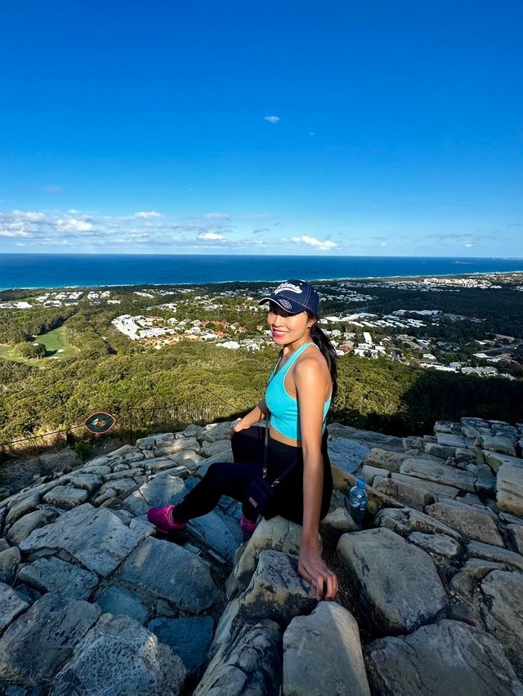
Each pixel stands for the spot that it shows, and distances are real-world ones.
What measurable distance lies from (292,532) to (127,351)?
2500 centimetres

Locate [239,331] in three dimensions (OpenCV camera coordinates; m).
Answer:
(-2.15, -1.66, 31.14)

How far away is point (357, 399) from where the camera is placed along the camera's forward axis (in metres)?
15.0

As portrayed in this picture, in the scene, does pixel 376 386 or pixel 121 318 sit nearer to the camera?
pixel 376 386

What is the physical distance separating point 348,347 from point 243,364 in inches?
397

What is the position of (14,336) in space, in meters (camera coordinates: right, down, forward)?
(-22.05, -1.06, 27.98)

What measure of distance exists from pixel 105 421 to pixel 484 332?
115 ft

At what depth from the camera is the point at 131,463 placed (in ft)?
16.1

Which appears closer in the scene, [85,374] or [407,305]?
[85,374]

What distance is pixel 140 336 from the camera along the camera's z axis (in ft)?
95.9

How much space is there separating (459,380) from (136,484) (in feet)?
62.3

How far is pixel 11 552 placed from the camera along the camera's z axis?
257 centimetres

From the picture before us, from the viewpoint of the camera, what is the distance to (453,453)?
5059 mm

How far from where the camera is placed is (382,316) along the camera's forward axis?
4197 cm

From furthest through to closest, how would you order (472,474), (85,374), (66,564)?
(85,374), (472,474), (66,564)

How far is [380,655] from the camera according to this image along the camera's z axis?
131cm

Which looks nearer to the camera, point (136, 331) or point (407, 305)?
point (136, 331)

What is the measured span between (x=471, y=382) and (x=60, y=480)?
768 inches

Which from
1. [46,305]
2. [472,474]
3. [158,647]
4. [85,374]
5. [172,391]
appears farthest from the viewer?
[46,305]

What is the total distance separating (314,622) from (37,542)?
2.56 metres

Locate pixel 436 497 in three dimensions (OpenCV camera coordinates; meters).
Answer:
(1.61, 1.37, 2.88)

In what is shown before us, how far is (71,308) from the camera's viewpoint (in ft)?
138

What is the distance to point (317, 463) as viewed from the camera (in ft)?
5.55
